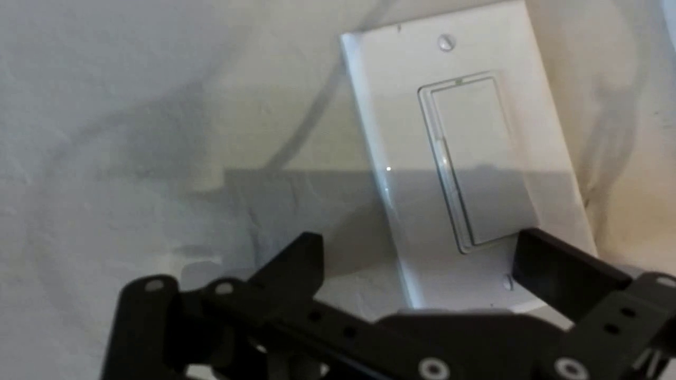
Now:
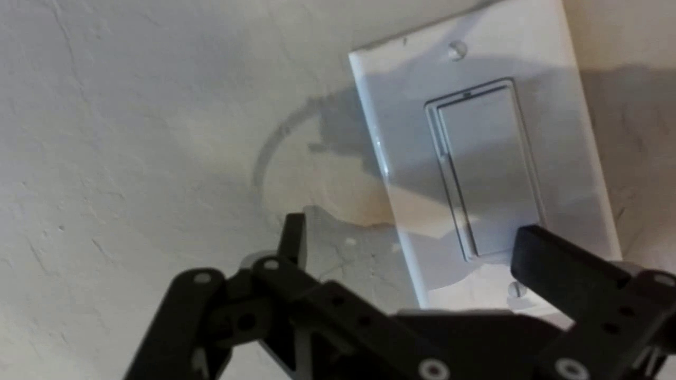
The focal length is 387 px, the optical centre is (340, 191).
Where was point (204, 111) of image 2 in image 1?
[168, 83]
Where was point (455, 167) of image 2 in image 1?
[450, 151]
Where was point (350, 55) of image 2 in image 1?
[344, 36]
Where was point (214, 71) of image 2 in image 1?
[186, 41]
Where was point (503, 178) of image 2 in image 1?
[494, 162]
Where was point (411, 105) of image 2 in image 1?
[406, 89]
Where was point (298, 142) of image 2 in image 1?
[282, 124]
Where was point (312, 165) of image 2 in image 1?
[298, 150]
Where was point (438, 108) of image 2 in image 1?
[432, 93]
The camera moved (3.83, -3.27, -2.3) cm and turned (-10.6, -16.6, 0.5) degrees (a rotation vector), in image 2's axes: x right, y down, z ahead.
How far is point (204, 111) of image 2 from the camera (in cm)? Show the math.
Same point in image 1: (168, 83)
Lens distortion: small
Without the rotation = (168, 83) rotated by (10.6, 16.6, -0.5) degrees = (282, 14)
Shift in y = 14 - 111 = -97 px
Pixels from centre = 14 - 191 = -177 px
Depth = (focal length × move down - pixels from centre × move ahead) / shift = (387 × (-3.27) - (-177) × (-2.3)) / (-97) = (-1265.49 - 407.1) / (-97) = -1672.59 / (-97) = 17.2 cm
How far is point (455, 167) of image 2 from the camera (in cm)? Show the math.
Same point in image 1: (450, 151)
Lens distortion: small
Without the rotation = (450, 151) rotated by (10.6, 16.6, -0.5) degrees = (594, 63)
Shift in x = 594 - 455 = 139 px
Pixels from centre = 594 - 340 = 254 px
Depth = (focal length × move right - pixels from centre × move ahead) / shift = (387 × 3.83 - 254 × (-2.3)) / 139 = (1482.21 - (-584.2)) / 139 = 2066.41 / 139 = 14.9 cm
